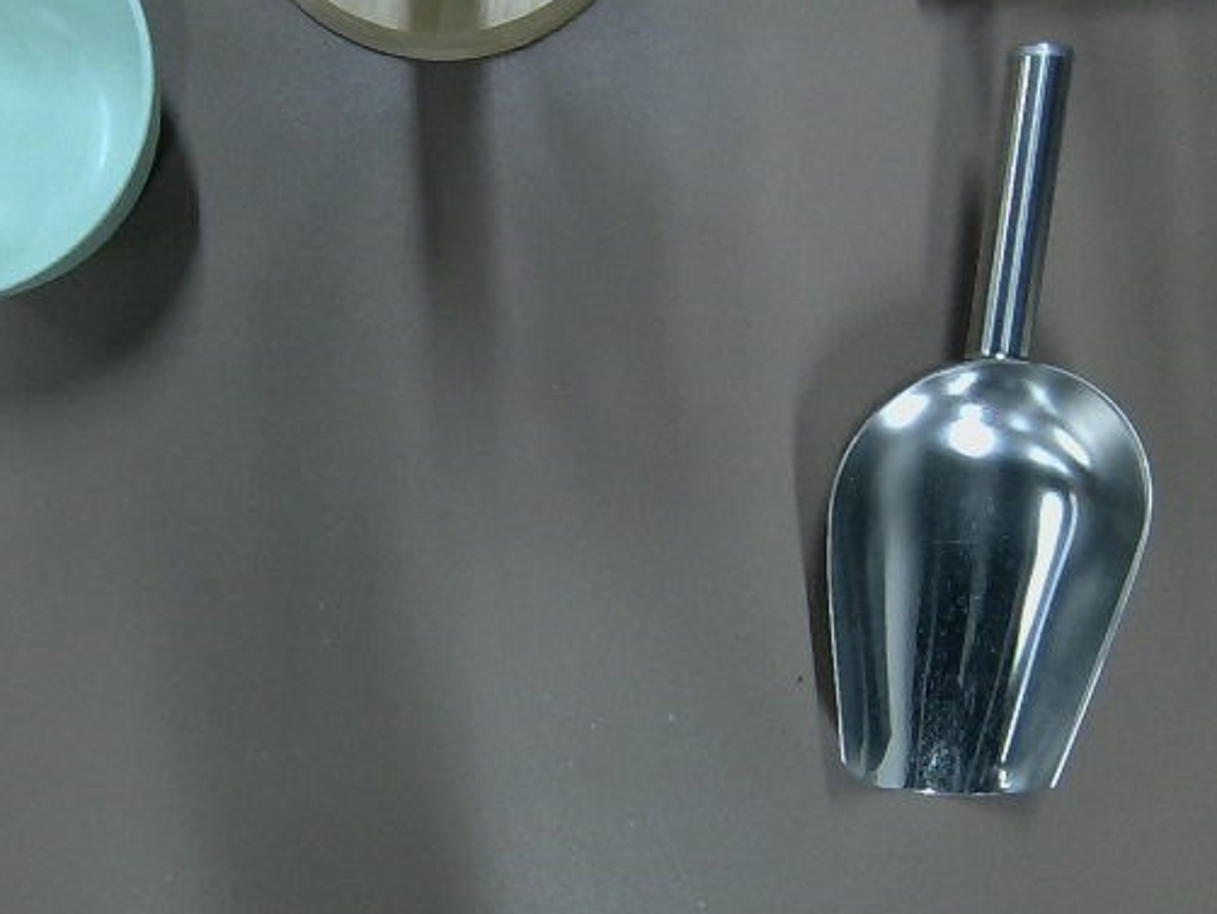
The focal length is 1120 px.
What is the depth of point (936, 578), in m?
0.354
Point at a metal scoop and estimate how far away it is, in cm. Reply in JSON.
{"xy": [985, 580], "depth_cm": 35.2}
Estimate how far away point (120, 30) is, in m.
0.355
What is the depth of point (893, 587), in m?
0.355
